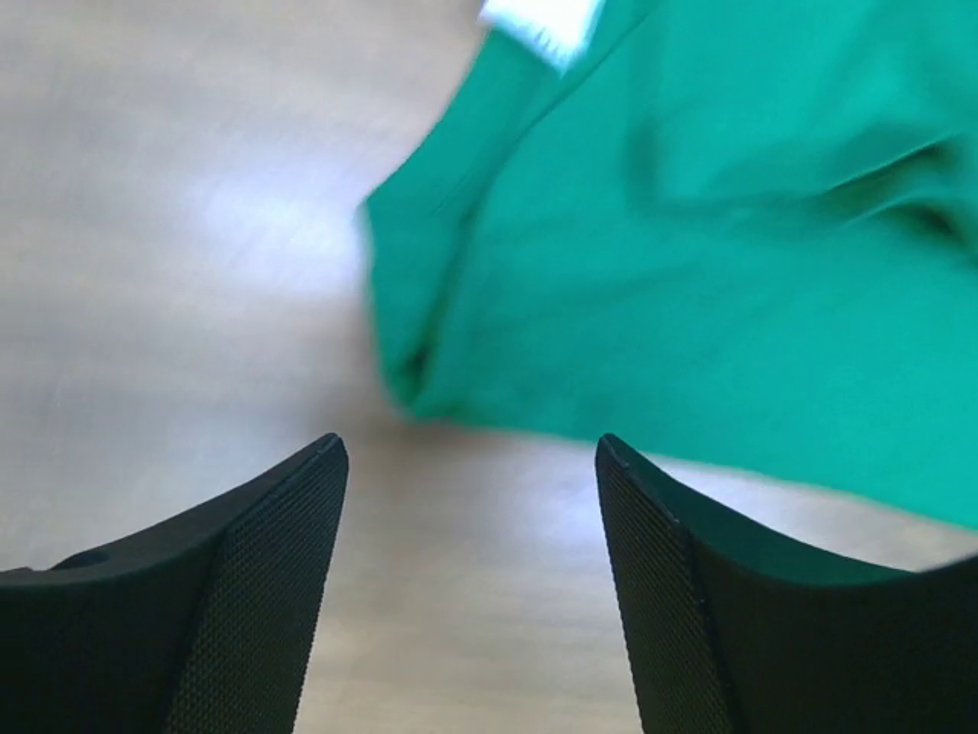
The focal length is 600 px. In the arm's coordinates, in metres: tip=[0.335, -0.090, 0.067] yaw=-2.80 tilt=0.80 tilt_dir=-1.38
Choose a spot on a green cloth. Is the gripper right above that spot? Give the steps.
Green cloth: at (694, 243)
Where the gripper would land: (451, 419)
Offset right in the picture: about 0.082 m
Offset up in the picture: about 0.057 m
Picture right, in the arm's axes = (cos(yaw), sin(yaw)) = (cos(-2.80), sin(-2.80)) = (-0.942, -0.335)
Picture up, in the arm's axes = (-sin(yaw), cos(yaw)) = (0.335, -0.942)
Move = offset right * picture right + offset up * picture up = 0.082 * (-0.942, -0.335) + 0.057 * (0.335, -0.942) = (-0.058, -0.081) m
Target = tip + move = (0.335, -0.090) + (-0.058, -0.081) = (0.277, -0.171) m
Length of the move = sqrt((-0.058)^2 + (-0.081)^2) = 0.100 m
Lined up (within 0.02 m)? 0.100 >= 0.02, so no
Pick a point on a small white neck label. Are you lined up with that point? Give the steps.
Small white neck label: at (555, 29)
Where the gripper would land: (451, 419)
Offset right in the picture: about 0.032 m
Offset up in the picture: about 0.119 m
Picture right, in the arm's axes = (cos(yaw), sin(yaw)) = (cos(-2.80), sin(-2.80)) = (-0.942, -0.335)
Picture up, in the arm's axes = (-sin(yaw), cos(yaw)) = (0.335, -0.942)
Move = offset right * picture right + offset up * picture up = 0.032 * (-0.942, -0.335) + 0.119 * (0.335, -0.942) = (0.010, -0.123) m
Target = tip + move = (0.335, -0.090) + (0.010, -0.123) = (0.345, -0.213) m
Length of the move = sqrt(0.010^2 + (-0.123)^2) = 0.123 m
Lined up (within 0.02 m)? 0.123 >= 0.02, so no
